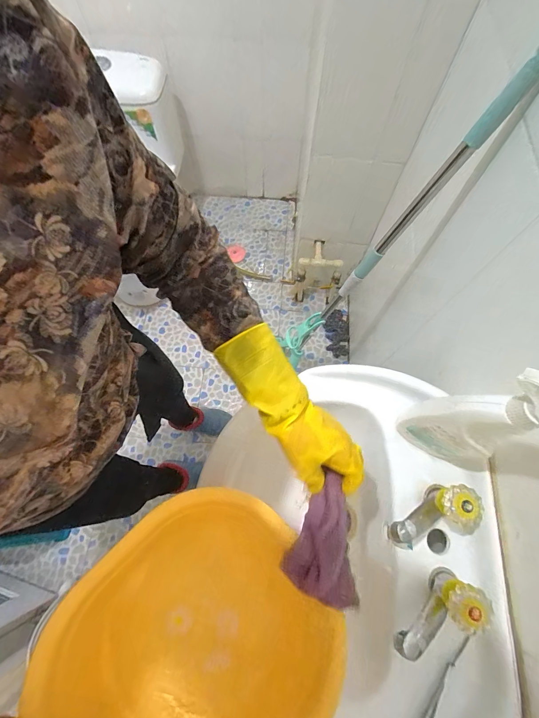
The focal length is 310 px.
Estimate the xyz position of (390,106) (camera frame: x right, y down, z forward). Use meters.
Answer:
(0.342, -0.713, 0.878)

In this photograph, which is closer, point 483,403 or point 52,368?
point 52,368

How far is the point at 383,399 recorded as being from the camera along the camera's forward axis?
1.580 feet

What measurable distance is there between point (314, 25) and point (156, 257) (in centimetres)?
81.3

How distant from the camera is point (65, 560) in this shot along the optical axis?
1.04 meters

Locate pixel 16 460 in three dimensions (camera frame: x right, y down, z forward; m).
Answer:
(-0.154, 0.062, 0.190)

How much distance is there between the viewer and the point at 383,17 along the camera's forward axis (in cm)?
59.5

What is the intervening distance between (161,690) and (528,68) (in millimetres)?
847

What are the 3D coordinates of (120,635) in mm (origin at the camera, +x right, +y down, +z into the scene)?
(-170, 315, 354)

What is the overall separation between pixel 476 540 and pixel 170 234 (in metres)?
0.53

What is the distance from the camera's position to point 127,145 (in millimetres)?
213

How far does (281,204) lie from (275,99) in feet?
1.73

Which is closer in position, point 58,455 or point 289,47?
point 58,455

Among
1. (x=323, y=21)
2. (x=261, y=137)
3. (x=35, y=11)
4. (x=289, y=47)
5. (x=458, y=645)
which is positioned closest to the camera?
(x=35, y=11)

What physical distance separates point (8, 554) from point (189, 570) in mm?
1084

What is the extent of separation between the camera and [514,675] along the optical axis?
0.35m

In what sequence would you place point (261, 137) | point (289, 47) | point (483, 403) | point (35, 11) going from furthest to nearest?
point (261, 137)
point (289, 47)
point (483, 403)
point (35, 11)

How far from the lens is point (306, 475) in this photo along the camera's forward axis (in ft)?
1.12

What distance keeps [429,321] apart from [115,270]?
1.01 meters

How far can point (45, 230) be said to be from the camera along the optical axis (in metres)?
0.15

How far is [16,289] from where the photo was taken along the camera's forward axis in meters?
0.15

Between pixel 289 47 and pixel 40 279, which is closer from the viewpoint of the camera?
pixel 40 279

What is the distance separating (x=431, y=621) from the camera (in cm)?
36.9
